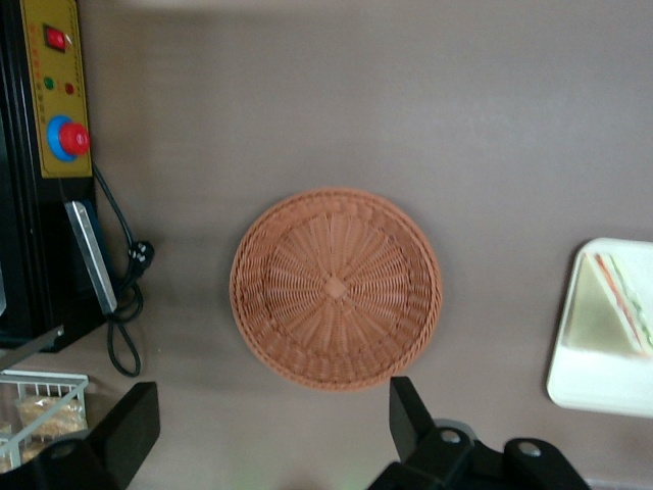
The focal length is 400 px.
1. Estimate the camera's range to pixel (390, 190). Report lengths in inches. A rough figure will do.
about 22 inches
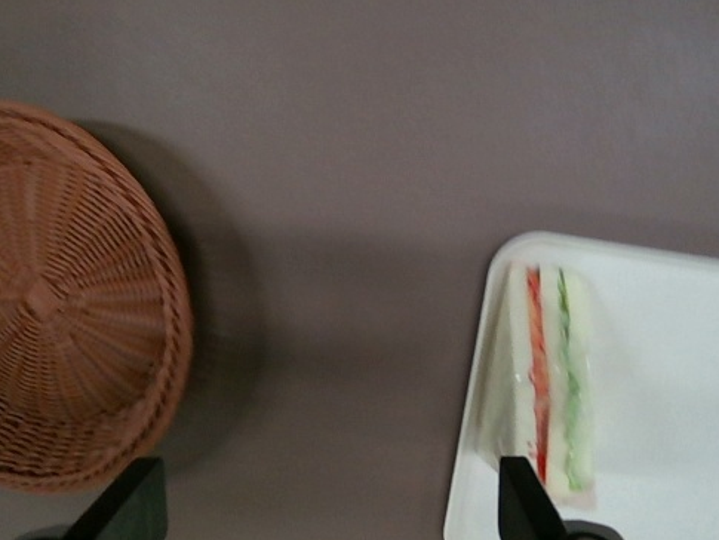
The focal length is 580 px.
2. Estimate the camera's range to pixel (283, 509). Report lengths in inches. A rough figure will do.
about 19 inches
